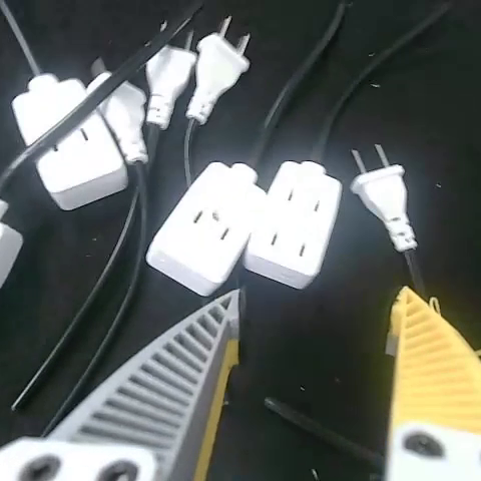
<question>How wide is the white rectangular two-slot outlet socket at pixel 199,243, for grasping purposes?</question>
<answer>3.0cm</answer>
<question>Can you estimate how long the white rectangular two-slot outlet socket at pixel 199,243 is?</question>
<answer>5.8cm</answer>
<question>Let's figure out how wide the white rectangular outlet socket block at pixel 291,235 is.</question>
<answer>2.9cm</answer>
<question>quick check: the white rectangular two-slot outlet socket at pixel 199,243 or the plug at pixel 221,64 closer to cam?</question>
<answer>The white rectangular two-slot outlet socket</answer>
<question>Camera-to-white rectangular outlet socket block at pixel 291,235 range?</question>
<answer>18.2cm</answer>
